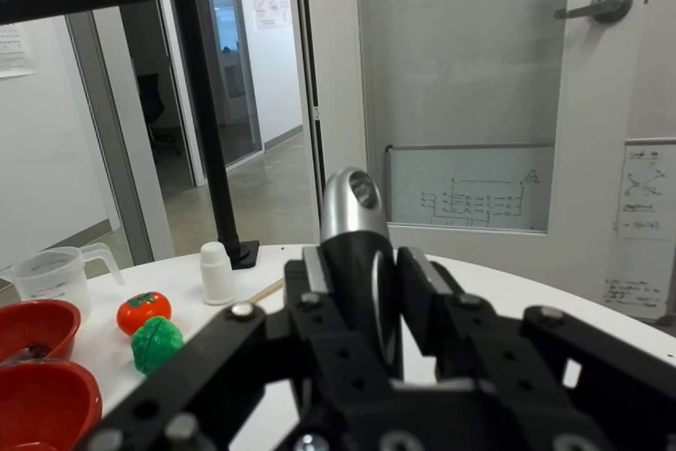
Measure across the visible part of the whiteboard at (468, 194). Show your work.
Physical size ≈ 31.4 cm
Opposite edges: (467, 227), (470, 146)
Size in the image = √((470 − 467)² + (227 − 146)²) = 81 px
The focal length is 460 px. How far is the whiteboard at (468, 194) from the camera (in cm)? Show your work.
Distance from the camera = focal length × physical size / size in the image = 460 × 31.4 / 81 = 178.3 cm
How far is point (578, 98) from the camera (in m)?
1.39
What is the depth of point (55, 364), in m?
0.39
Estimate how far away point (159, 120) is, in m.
4.39
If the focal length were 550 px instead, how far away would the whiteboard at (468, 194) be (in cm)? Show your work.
Distance from the camera = focal length × physical size / size in the image = 550 × 31.4 / 81 = 213.2 cm
